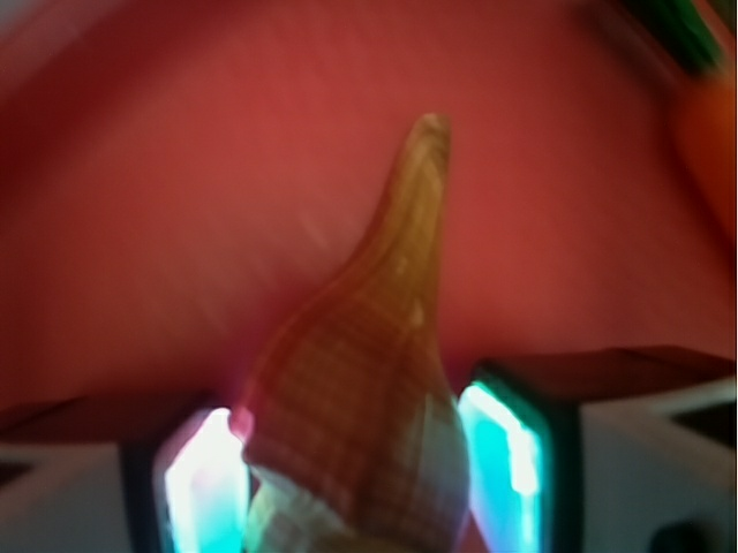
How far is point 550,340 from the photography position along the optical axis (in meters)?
0.070

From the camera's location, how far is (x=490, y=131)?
0.069 m

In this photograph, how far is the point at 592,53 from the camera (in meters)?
0.070

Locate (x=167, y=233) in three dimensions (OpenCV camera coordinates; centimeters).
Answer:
(-3.2, -0.9, 6.6)

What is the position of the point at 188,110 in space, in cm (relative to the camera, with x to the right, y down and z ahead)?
(-2.9, -3.1, 6.6)

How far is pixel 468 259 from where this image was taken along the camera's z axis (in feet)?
0.224

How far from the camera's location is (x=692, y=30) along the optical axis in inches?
2.14

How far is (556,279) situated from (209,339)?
0.064 m

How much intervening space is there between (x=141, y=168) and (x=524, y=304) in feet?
0.240

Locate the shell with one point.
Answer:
(369, 369)

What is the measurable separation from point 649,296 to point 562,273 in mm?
20

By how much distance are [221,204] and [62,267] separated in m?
0.030

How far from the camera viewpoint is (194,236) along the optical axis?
6.6 centimetres

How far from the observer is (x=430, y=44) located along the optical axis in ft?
0.225

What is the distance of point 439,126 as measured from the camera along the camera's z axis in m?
0.068
